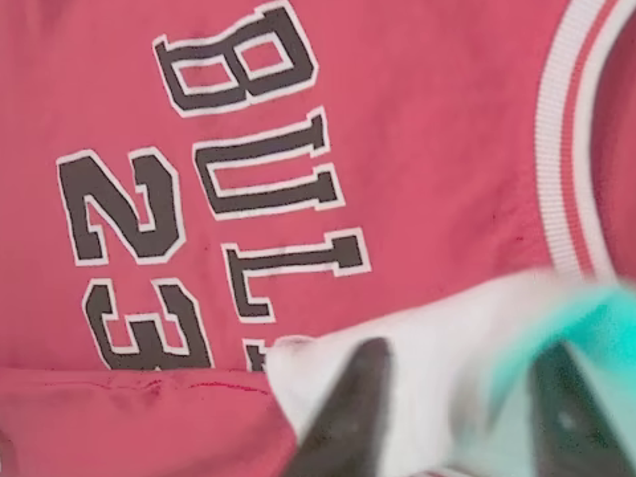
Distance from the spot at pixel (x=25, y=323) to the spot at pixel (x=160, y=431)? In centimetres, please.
I get 12.7 cm.
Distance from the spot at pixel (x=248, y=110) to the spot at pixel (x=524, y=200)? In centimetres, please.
I get 9.4 cm.
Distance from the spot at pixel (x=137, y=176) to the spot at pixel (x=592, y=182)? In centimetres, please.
I get 16.9 cm.
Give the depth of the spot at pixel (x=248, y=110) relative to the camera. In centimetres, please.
Close to 20.5 cm.
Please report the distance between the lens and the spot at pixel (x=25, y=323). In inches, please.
13.1 in or so.
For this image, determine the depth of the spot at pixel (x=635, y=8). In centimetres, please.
I'd estimate 12.2 cm.
